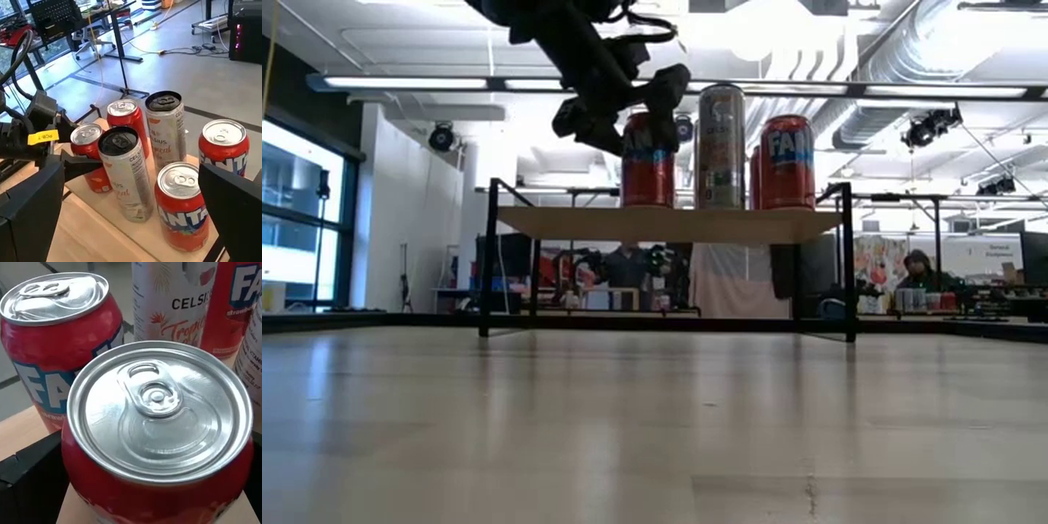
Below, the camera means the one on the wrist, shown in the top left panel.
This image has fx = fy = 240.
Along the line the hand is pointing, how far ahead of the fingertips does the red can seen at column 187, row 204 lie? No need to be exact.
Roughly 12 cm.
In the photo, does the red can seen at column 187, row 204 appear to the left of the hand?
No.
